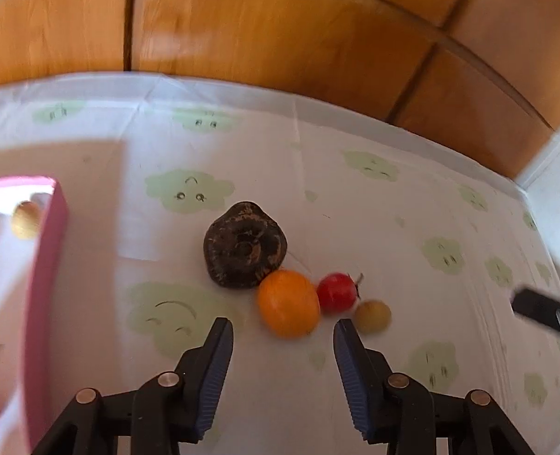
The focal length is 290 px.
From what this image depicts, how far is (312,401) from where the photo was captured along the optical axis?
13.8 cm

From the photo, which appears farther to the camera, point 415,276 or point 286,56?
point 286,56

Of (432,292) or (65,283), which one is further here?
(432,292)

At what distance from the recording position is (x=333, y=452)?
12.0cm

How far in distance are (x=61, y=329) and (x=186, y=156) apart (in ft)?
0.528

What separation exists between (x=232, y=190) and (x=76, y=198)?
0.396 feet

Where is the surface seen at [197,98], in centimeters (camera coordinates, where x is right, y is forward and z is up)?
(-8.8, 27.7, 14.1)

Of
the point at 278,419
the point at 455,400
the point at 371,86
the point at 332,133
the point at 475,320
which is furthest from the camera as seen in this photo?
the point at 371,86

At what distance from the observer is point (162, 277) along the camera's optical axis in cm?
15.8

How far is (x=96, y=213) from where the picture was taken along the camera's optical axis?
0.167 metres

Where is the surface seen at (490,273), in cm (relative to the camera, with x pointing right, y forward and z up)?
(24.0, 25.6, -4.8)

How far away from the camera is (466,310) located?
213 millimetres

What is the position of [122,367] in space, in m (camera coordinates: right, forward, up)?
(-0.083, 0.119, -0.072)

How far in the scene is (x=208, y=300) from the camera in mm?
158

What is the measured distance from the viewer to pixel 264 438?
119mm

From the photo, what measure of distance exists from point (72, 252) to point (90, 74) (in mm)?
271

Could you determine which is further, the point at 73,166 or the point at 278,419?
the point at 73,166

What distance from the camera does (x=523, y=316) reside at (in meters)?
0.118

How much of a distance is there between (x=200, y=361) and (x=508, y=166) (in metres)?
0.659

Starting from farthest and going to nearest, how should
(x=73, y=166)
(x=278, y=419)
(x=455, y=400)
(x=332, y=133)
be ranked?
(x=332, y=133) → (x=73, y=166) → (x=278, y=419) → (x=455, y=400)

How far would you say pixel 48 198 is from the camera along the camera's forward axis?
12.8cm

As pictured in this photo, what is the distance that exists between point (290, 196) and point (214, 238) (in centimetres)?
9.1

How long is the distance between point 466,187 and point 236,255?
1.181 feet
